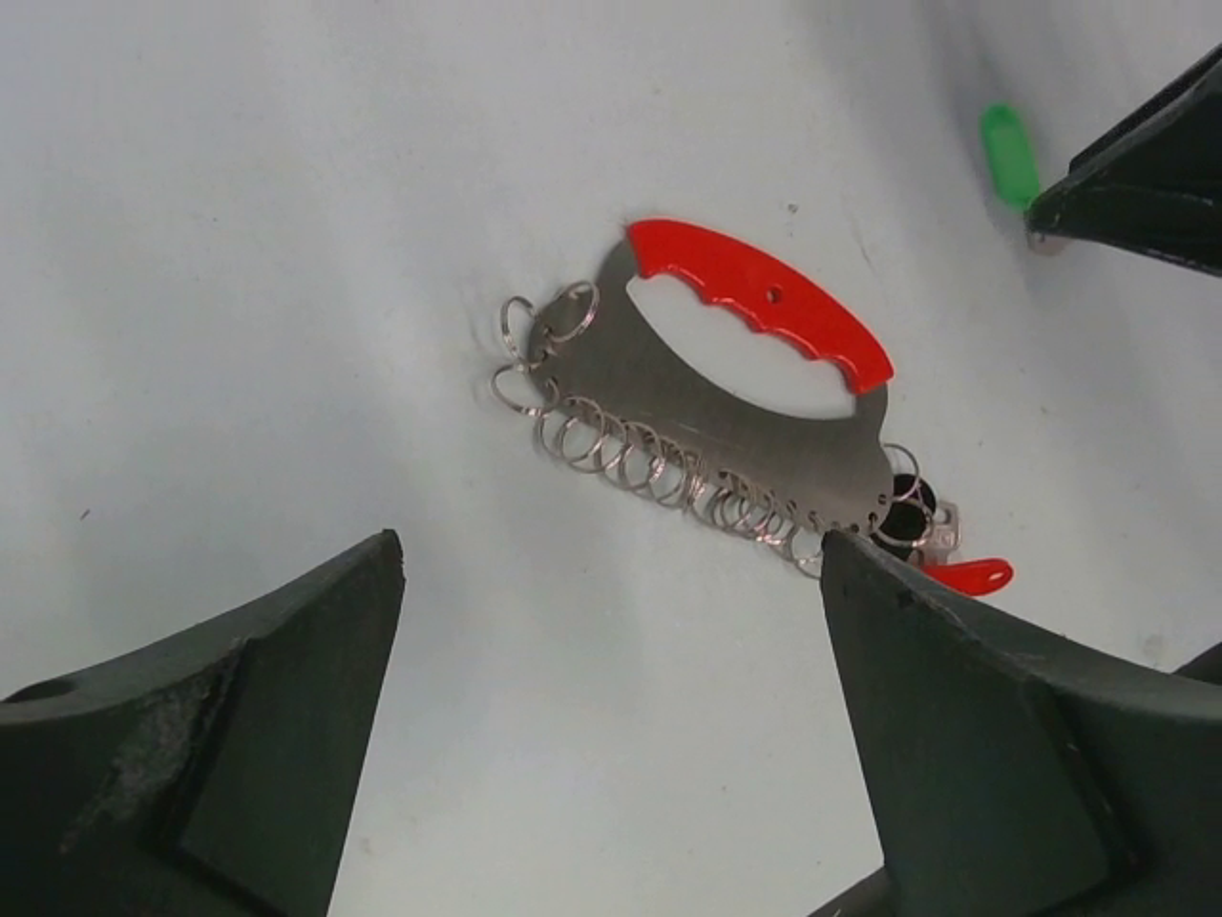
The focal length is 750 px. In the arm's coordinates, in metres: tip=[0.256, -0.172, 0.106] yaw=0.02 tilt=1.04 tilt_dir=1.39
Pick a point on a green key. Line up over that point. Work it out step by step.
Green key: pixel (1003, 134)
Spot straight below the gripper: (512, 554)
Gap right in the picture ≈ 0.216 m
Gap up in the picture ≈ 0.184 m
Picture right, in the arm's axes = (cos(yaw), sin(yaw)) = (cos(0.02), sin(0.02)) = (1.000, 0.020)
Picture up, in the arm's axes = (-sin(yaw), cos(yaw)) = (-0.020, 1.000)
Move = gap right × picture right + gap up × picture up = 0.216 × (1.000, 0.020) + 0.184 × (-0.020, 1.000) = (0.212, 0.188) m
New position = tip + move = (0.256, -0.172) + (0.212, 0.188) = (0.468, 0.016) m
Distance to move = √(0.212² + 0.188²) = 0.283 m
Lined up before the move (within 0.02 m)? 0.283 ≥ 0.02, so no
